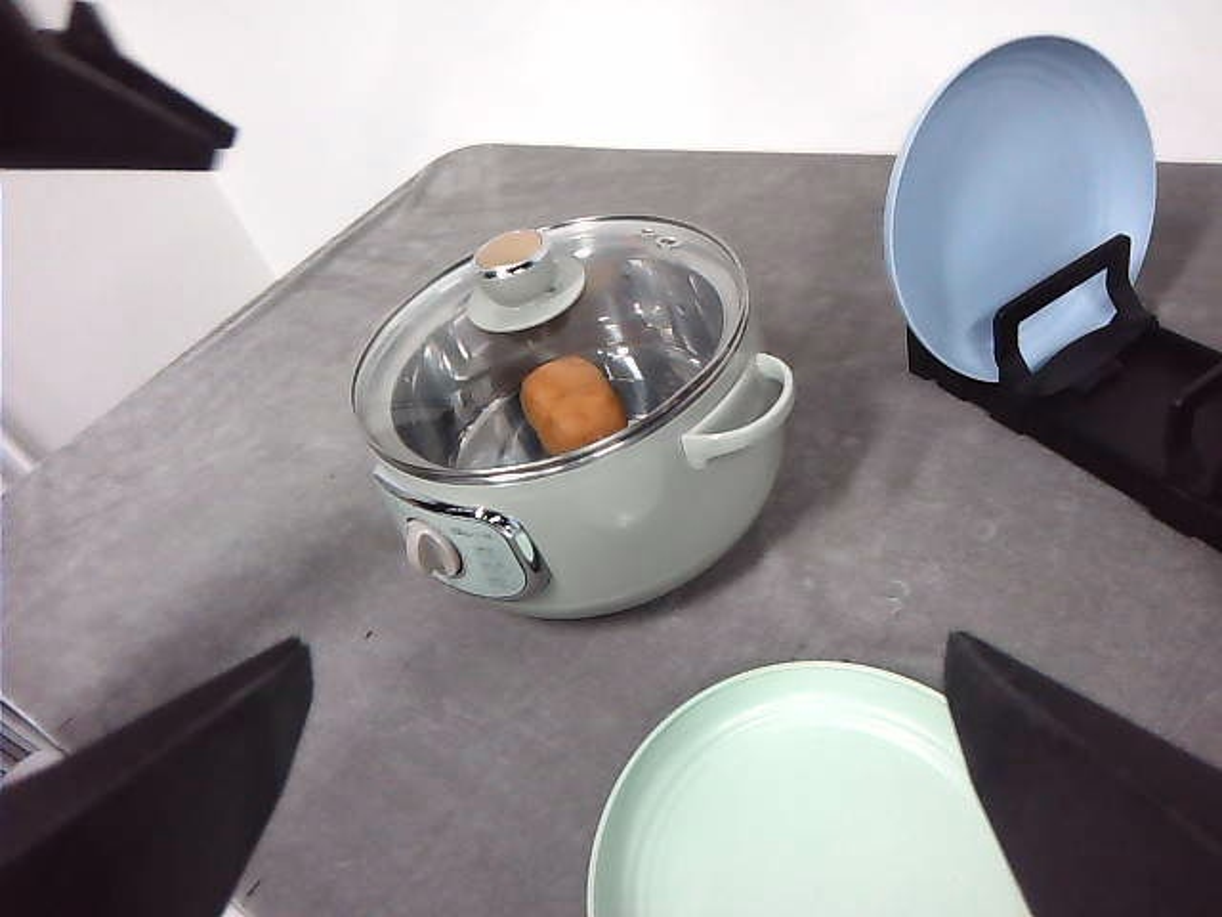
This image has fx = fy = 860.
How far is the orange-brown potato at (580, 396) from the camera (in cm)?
54.0
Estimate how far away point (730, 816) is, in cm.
40.6
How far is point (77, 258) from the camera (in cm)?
136.5
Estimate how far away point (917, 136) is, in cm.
48.9
